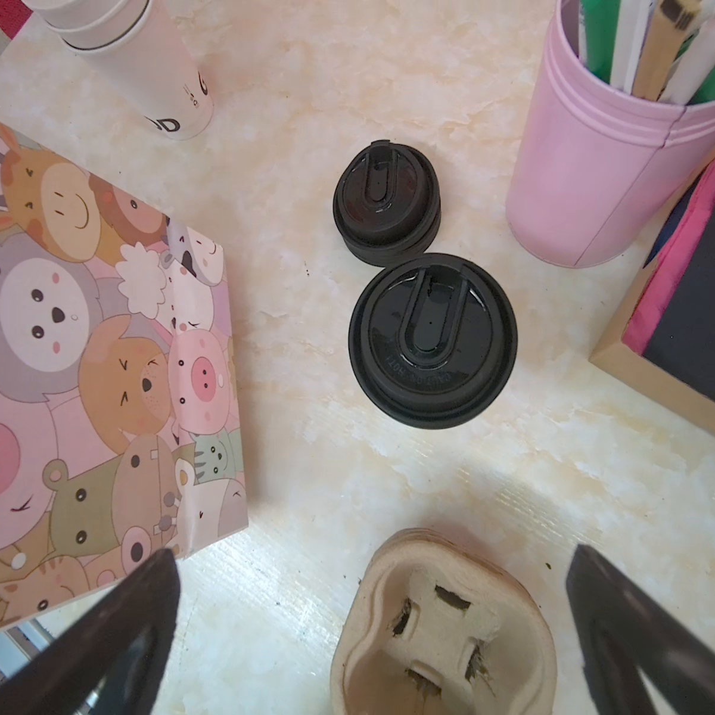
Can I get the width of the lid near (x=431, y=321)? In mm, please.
My estimate is 88 millimetres.
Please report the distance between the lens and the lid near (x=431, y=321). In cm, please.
Somewhere near 20.1 centimetres.
